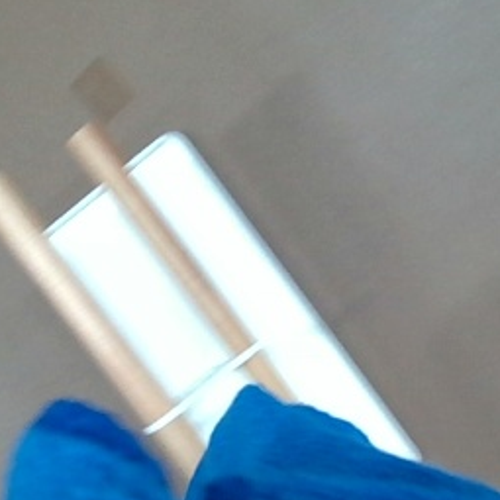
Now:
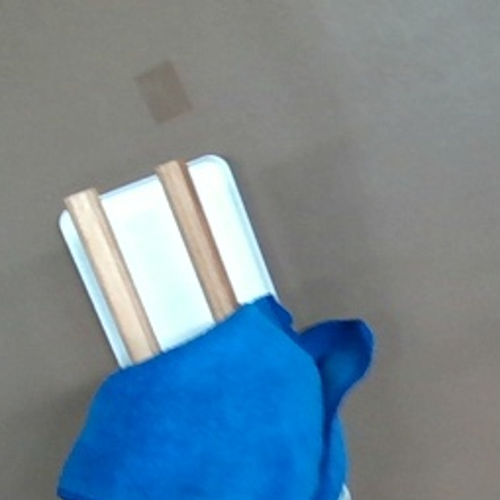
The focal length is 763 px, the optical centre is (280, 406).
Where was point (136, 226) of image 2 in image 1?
[111, 230]
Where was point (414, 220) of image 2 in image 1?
[400, 133]
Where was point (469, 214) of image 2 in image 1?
[460, 107]
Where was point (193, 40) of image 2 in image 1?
[115, 26]
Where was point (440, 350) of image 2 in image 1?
[473, 266]
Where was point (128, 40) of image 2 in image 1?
[54, 49]
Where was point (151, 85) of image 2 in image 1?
[89, 85]
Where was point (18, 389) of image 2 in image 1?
hidden
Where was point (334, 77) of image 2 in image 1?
[268, 13]
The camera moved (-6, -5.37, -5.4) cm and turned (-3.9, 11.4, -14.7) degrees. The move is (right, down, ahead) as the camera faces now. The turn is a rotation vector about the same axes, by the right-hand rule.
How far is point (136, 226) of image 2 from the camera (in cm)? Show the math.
In image 1: (111, 230)
Lens distortion: small
With the camera's turn undone = (111, 230) rotated by (3.9, -11.4, 14.7) degrees = (2, 101)
Disparity in x = 2 − 136 = -134 px
Pixels from centre = 2 − 280 = -278 px
Depth = (focal length × move right − pixels from centre × move ahead) ÷ disparity = (763 × (-6) − (-278) × (-5.4)) ÷ (-134) = (-4578 − 1501.2) ÷ (-134) = -6079.2 ÷ (-134) = 45.4 cm
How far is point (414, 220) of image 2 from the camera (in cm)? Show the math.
In image 1: (400, 133)
Lens distortion: small
With the camera's turn undone = (400, 133) rotated by (3.9, -11.4, 14.7) degrees = (322, 100)
Disparity in y = 100 − 220 = -120 px
Pixels from centre = 100 − 406 = -306 px
Depth = (focal length × move down − pixels from centre × move ahead) ÷ disparity = (763 × (-5.37) − (-306) × (-5.4)) ÷ (-120) = (-4097.31 − 1652.4) ÷ (-120) = -5749.71 ÷ (-120) = 47.9 cm
